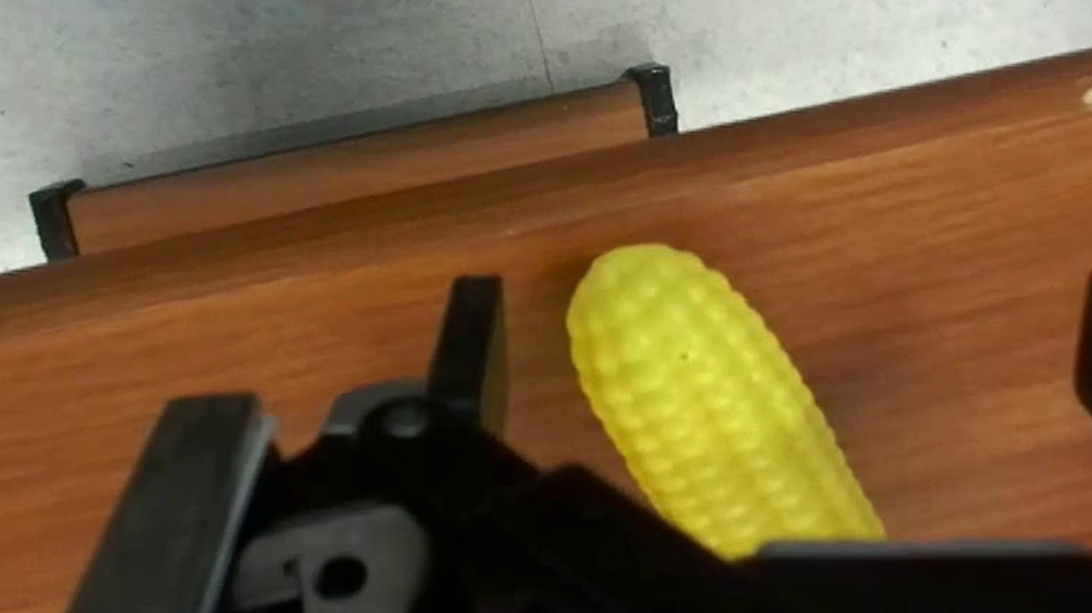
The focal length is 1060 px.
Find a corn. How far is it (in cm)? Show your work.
Pixel: (709, 391)
Opposite edges: (627, 468), (795, 364)
Span in pixels = sqrt((795 - 627)^2 + (468 - 364)^2) = 198 px
True span ≈ 3.5 cm
Depth = focal length * true span / span in pixels = 1060 * 3.5 / 198 = 18.7 cm
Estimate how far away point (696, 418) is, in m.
0.177
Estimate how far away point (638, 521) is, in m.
0.091
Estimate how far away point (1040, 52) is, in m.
1.124
